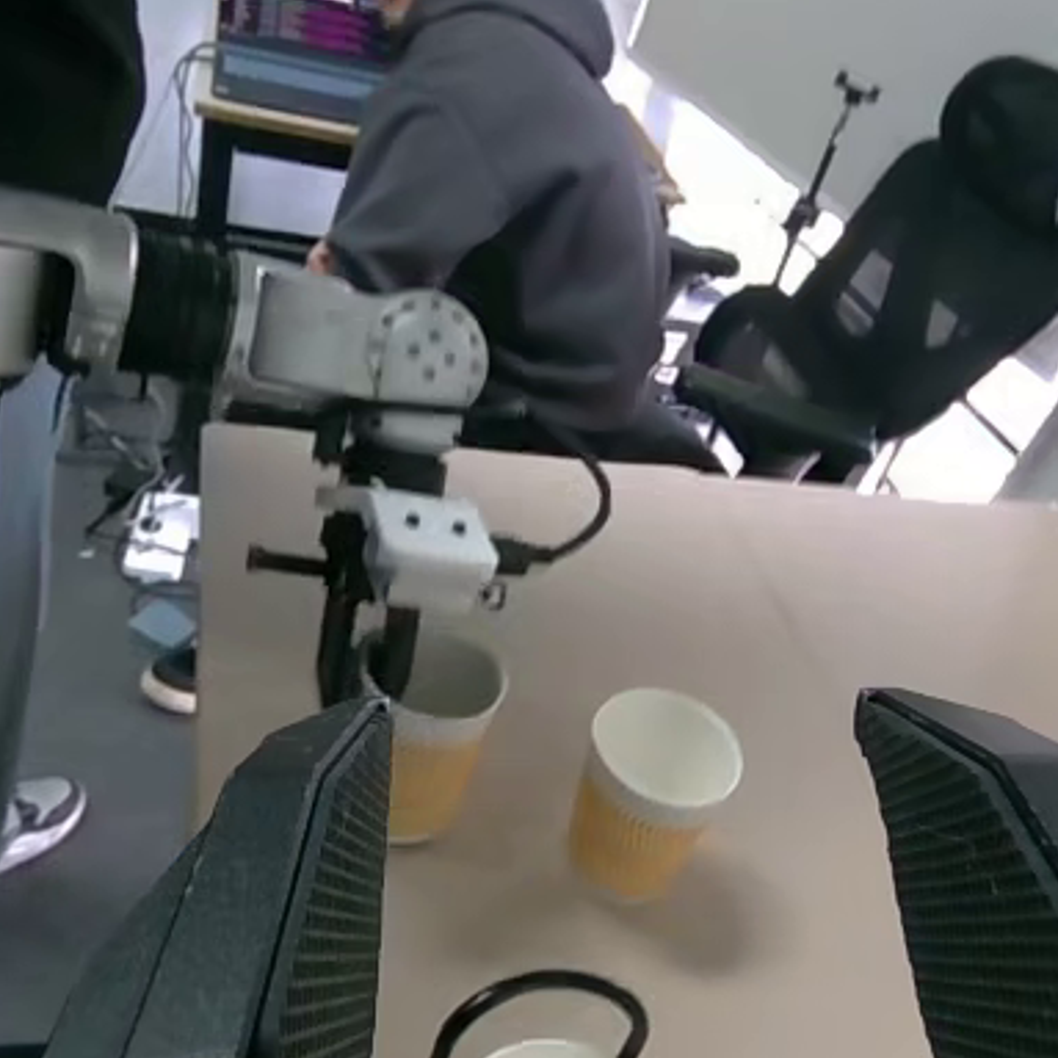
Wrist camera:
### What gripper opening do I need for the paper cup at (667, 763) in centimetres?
roughly 6.0 centimeters

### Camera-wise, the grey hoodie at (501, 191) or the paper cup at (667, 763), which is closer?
the paper cup

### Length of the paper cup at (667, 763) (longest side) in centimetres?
roughly 9.6 centimeters

